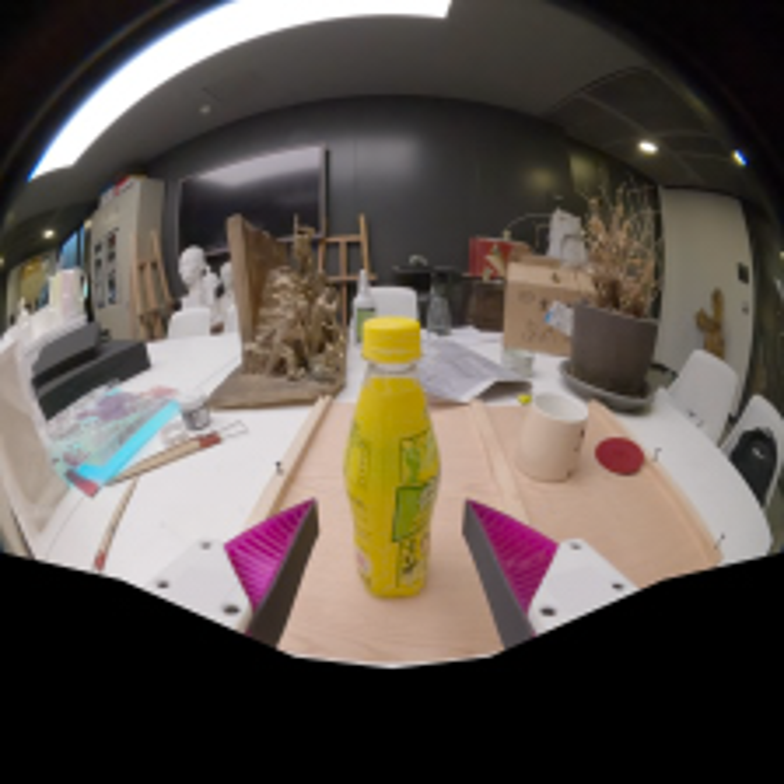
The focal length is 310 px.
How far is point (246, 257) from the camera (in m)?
0.57
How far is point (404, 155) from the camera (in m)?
2.01
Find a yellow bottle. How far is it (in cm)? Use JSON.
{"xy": [390, 463], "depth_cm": 16.3}
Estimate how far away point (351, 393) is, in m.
0.62
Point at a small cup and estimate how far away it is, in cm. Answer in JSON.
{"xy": [551, 435], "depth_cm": 33.4}
